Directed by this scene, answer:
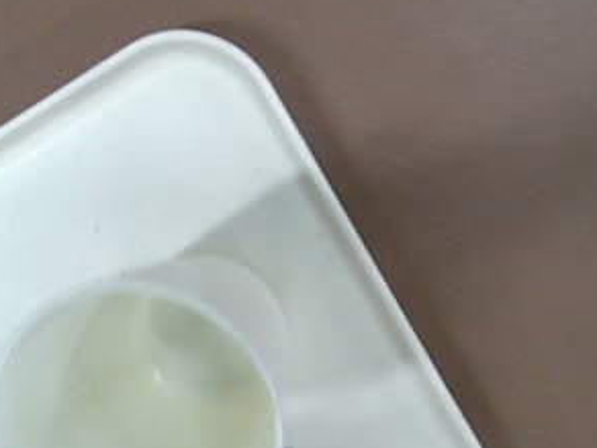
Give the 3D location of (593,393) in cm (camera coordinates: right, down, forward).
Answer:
(10.3, 5.9, 27.1)

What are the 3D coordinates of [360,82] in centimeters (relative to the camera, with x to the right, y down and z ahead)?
(2.1, -4.7, 26.3)

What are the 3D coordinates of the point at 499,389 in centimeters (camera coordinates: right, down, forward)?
(7.1, 5.8, 27.5)

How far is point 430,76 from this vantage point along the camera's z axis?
259 millimetres

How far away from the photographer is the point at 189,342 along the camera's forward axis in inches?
11.06

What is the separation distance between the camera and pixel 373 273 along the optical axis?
0.878ft

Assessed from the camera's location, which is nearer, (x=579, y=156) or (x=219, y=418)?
(x=579, y=156)

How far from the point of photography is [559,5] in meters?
0.250

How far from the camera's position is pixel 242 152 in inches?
10.44

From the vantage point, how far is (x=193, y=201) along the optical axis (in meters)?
0.271

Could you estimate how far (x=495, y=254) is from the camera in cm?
26.7

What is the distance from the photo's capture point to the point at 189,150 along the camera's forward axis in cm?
26.7

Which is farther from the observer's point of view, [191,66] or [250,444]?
[250,444]

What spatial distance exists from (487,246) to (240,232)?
0.084 m

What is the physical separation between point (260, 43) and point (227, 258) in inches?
2.89

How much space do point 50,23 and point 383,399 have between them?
0.567ft

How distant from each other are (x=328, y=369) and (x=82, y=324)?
3.48 inches

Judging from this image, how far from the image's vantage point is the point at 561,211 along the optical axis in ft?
0.858

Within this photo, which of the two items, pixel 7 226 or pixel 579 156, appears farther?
pixel 7 226

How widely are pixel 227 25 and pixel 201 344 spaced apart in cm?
11.0

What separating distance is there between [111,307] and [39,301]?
2.6 cm
